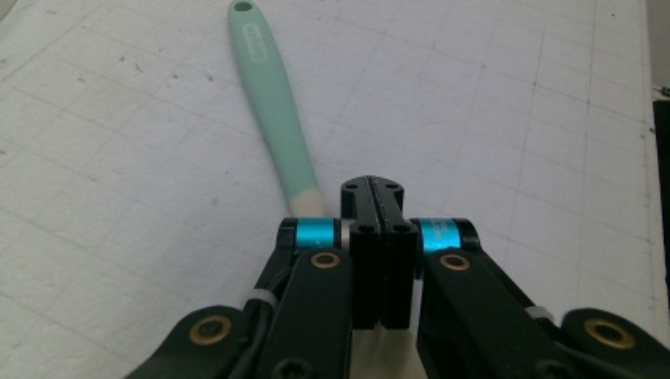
Question: what is distance of the point at <501, 84> to the camera
Answer: Roughly 151mm

Question: Find out if the point at <629, 26> is farther than 110mm from the camera
Reply YES or NO.
Answer: YES

Question: How far are the point at <628, 302> and the point at <501, 84> from each other?
Answer: Roughly 95mm

